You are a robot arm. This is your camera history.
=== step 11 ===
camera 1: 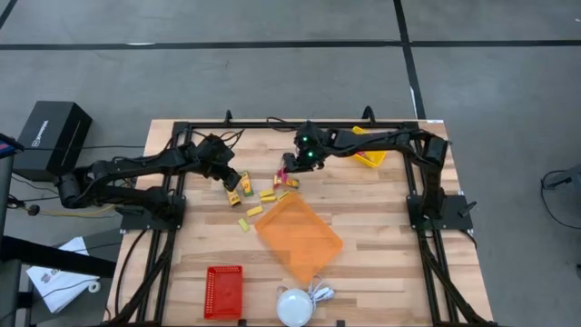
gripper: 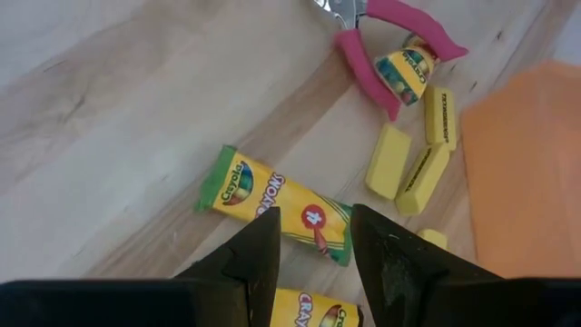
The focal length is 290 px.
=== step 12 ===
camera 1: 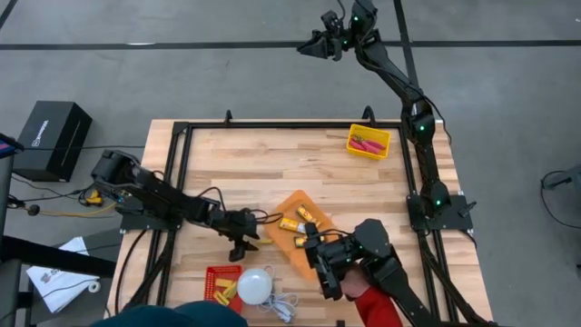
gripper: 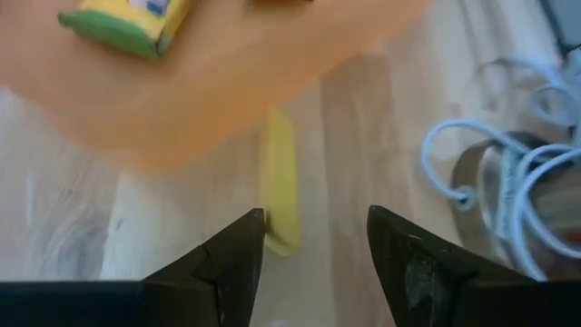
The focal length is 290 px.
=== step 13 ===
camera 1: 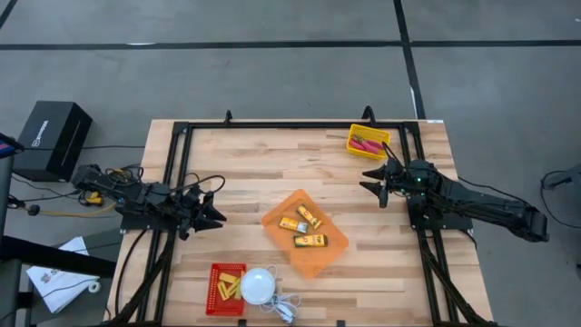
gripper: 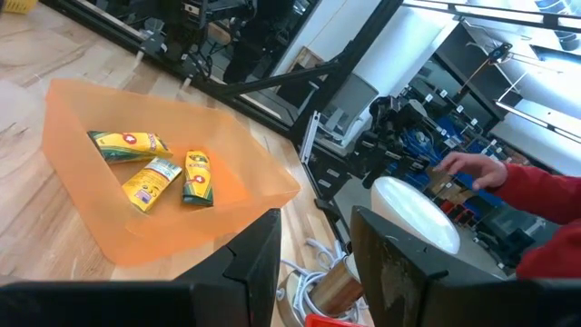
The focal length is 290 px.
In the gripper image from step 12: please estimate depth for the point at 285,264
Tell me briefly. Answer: Depth: 4.8 inches.
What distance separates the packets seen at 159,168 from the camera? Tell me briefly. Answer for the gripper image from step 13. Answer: Looks like 13.4 inches.
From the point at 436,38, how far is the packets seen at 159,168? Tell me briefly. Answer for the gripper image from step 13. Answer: Straight line: 170.3 inches.
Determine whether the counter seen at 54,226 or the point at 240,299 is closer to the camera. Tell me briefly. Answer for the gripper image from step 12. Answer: The point at 240,299 is in front.
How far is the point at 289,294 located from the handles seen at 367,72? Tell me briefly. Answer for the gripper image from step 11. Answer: It comes to 6.1 inches.
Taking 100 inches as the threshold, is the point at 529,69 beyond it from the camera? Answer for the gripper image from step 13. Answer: Yes.
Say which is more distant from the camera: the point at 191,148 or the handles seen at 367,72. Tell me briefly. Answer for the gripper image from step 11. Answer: That would be the handles seen at 367,72.
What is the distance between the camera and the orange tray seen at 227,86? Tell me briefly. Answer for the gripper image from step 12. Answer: Approximately 5.5 inches.
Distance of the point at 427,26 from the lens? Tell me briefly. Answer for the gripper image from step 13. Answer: Close to 148.0 inches.
